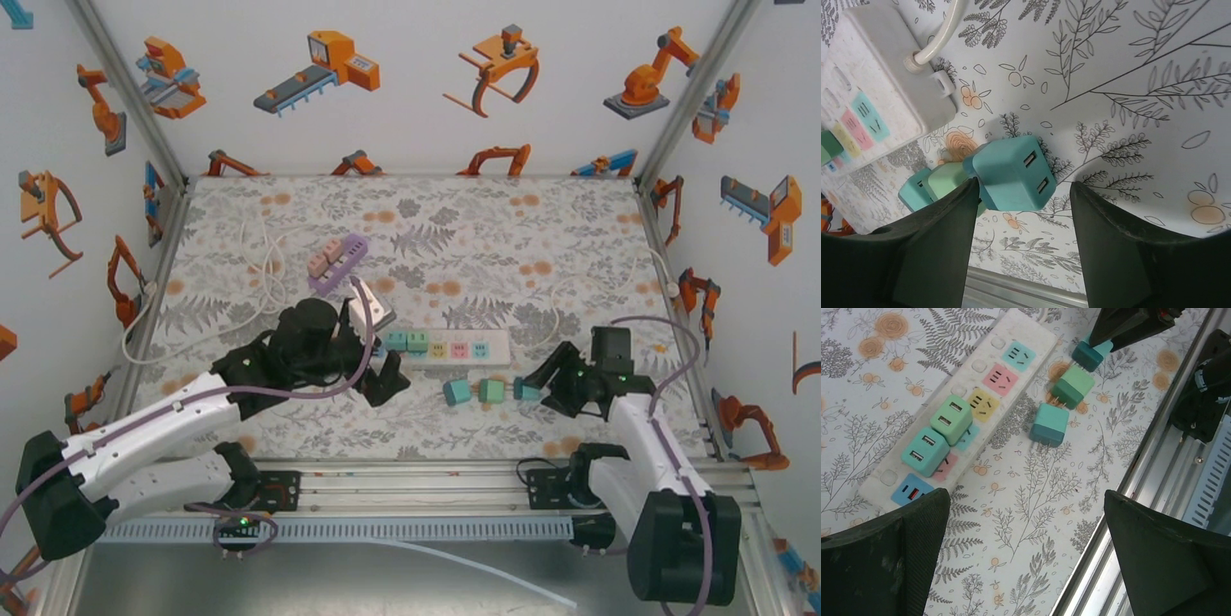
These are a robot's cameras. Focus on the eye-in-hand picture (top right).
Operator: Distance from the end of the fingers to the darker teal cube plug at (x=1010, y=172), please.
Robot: 1.9 centimeters
